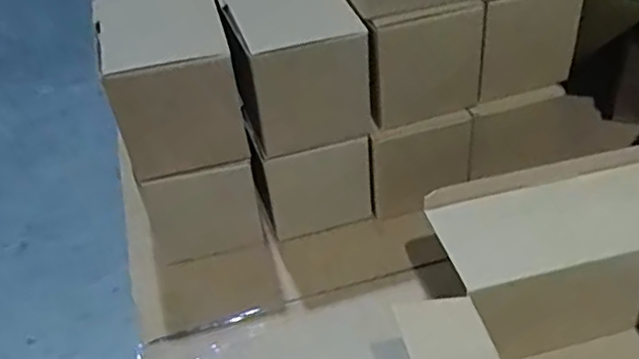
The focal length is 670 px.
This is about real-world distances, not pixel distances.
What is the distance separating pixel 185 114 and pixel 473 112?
0.244 meters

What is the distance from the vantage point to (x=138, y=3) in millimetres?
976

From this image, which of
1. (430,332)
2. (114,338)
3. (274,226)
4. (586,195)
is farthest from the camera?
(114,338)

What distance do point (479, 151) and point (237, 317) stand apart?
26.2cm

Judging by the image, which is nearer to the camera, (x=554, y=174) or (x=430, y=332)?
(x=430, y=332)

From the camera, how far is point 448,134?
0.583 meters

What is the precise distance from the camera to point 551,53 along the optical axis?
1.905 ft

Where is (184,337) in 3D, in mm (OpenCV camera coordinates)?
(-107, 127, 538)

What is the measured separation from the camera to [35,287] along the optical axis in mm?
1647

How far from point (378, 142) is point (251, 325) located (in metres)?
0.186

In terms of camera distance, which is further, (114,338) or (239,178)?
(114,338)

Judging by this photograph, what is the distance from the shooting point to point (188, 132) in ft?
1.899

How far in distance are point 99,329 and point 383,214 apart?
110.4cm

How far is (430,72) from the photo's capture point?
1.846ft

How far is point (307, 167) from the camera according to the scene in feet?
1.875

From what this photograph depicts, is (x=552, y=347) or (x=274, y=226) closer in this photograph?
(x=552, y=347)

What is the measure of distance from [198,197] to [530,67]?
1.015 ft

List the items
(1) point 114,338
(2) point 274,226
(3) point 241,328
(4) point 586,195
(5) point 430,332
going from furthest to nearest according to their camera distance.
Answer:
(1) point 114,338, (2) point 274,226, (3) point 241,328, (4) point 586,195, (5) point 430,332

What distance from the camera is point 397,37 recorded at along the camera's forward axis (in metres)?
0.525

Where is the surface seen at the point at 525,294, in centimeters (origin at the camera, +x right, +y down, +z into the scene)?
(14.3, 8.0, 44.7)

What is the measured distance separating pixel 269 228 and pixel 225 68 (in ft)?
0.525

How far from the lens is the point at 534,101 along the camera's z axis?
592 mm

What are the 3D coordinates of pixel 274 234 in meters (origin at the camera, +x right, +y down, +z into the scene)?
(-0.039, 0.050, 0.609)
